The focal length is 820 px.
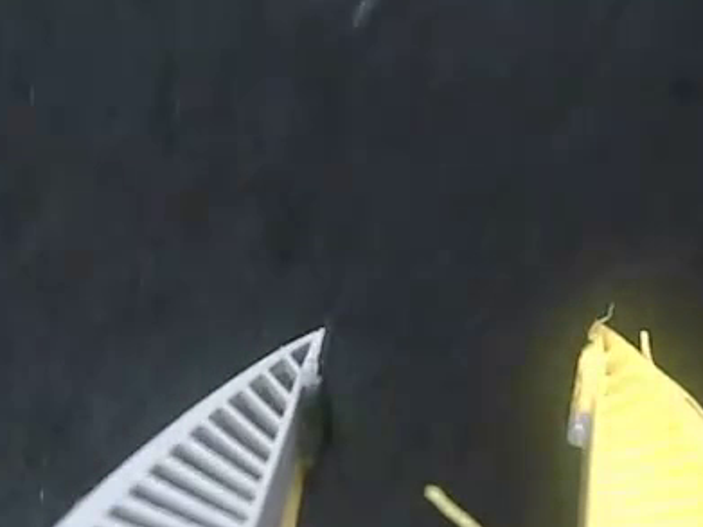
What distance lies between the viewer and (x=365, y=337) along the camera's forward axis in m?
0.25

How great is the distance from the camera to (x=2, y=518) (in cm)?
24.0

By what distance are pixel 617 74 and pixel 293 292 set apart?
13.7 cm

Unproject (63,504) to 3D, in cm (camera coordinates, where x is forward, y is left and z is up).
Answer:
(24.1, 8.1, -6.8)

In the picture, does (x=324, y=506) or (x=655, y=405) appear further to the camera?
(x=324, y=506)

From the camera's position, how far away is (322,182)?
0.871 feet

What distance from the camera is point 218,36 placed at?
0.915 feet

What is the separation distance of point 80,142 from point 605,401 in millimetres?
204

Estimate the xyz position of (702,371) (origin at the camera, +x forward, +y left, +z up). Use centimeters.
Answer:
(25.7, -11.3, -3.5)

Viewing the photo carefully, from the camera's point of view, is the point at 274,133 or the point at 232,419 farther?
the point at 274,133

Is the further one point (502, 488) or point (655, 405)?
point (502, 488)

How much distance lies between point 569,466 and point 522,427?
19 millimetres

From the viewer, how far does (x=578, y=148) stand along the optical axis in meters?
0.27

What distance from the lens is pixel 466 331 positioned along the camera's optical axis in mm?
256

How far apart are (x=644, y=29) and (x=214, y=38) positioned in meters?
0.15

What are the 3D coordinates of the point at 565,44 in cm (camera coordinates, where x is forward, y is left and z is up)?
(28.4, -7.6, 7.8)

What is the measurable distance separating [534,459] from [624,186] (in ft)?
0.31

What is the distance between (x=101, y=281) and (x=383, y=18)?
0.421ft

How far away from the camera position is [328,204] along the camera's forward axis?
264 mm

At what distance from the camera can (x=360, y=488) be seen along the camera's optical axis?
244 millimetres

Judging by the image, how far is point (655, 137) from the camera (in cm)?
27.5
